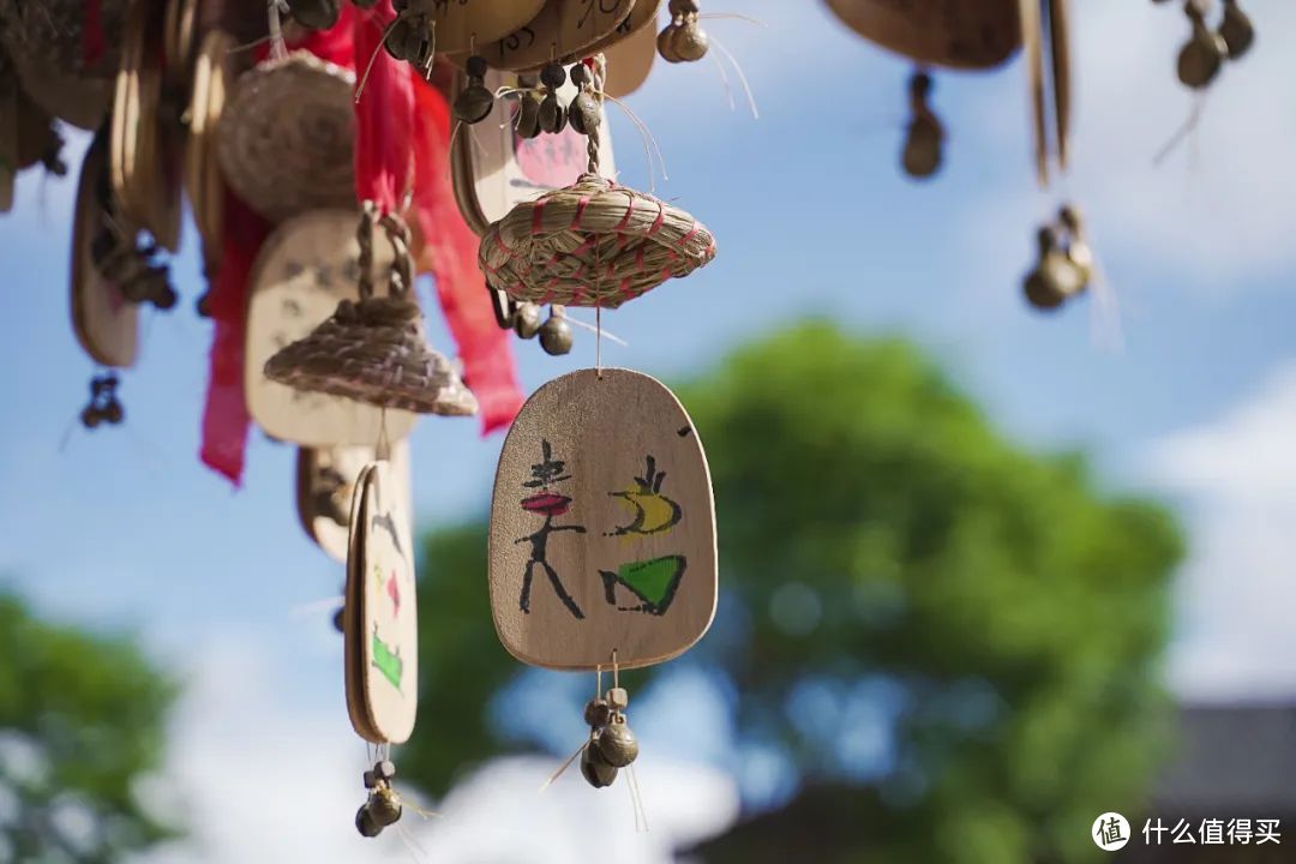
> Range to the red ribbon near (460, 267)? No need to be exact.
Approximately 108 cm.
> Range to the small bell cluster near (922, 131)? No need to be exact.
Approximately 85 cm.
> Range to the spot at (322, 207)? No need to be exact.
Approximately 110 cm.
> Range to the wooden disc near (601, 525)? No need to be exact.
Approximately 80 cm.
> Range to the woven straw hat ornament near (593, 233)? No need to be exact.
Approximately 76 cm.
